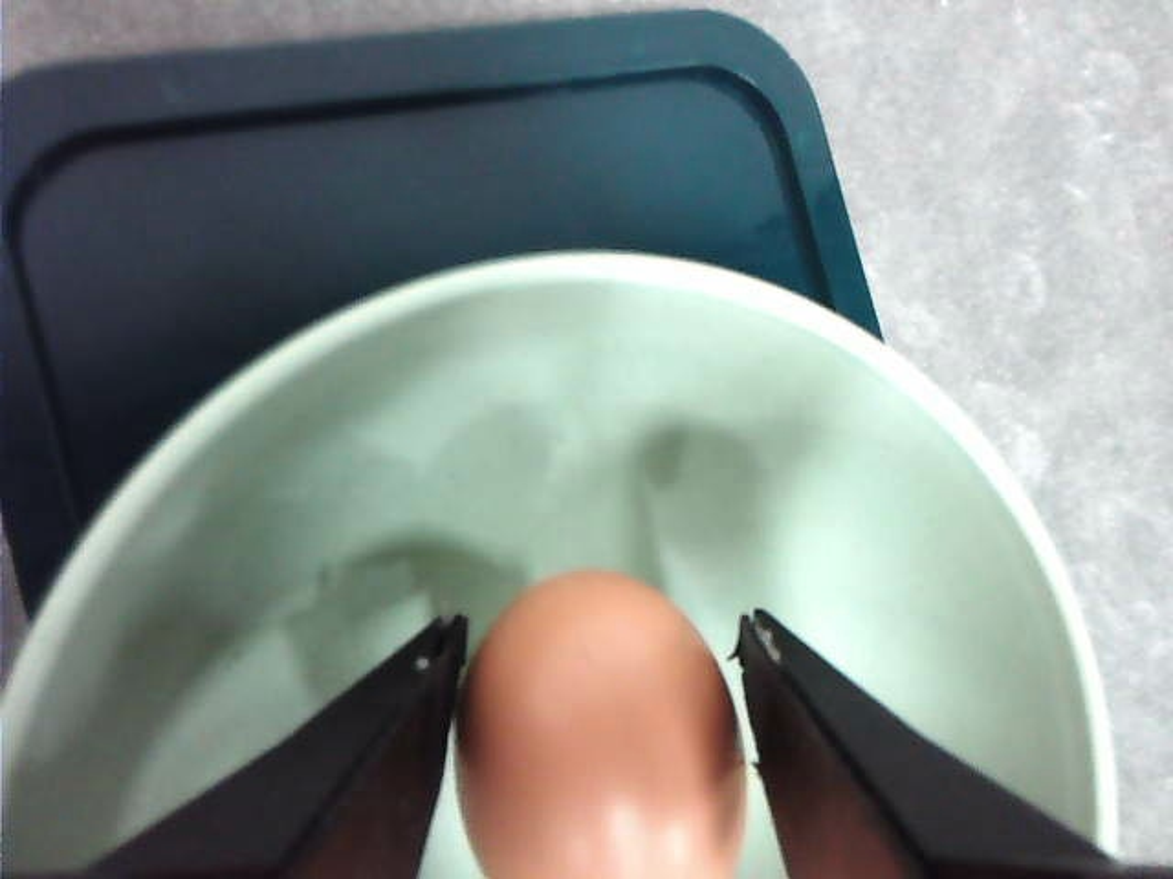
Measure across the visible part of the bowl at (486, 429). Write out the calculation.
Actual span ~ 12.1 cm
Edge pixels: (67, 565), (1051, 546)
Span in the image = sqrt((1051 - 67)**2 + (565 - 546)**2) = 984 px
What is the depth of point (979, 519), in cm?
11.9
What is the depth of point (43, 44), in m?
0.142
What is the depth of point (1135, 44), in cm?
22.9
